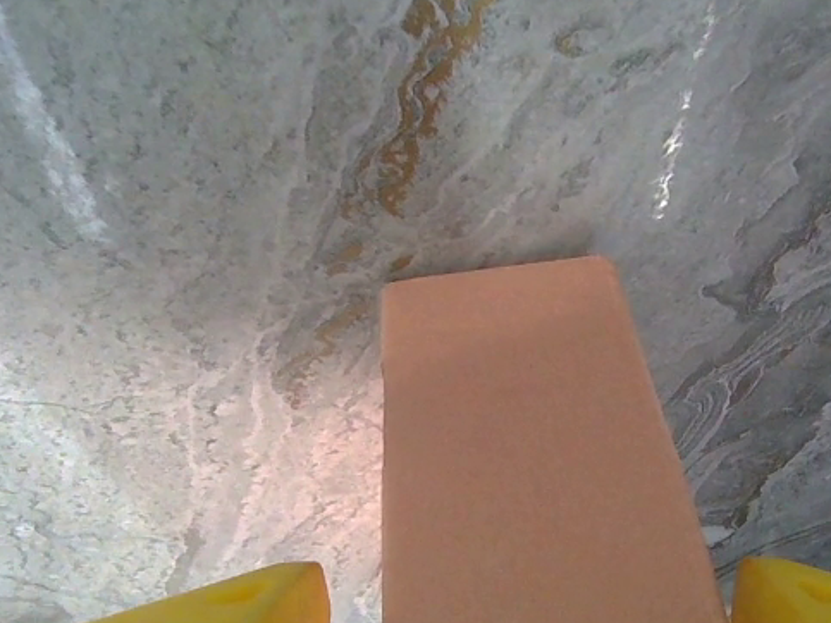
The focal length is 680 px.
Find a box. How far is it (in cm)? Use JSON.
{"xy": [556, 622], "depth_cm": 7.6}
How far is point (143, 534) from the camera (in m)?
0.169
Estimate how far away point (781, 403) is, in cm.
17.9
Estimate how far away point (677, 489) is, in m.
0.085
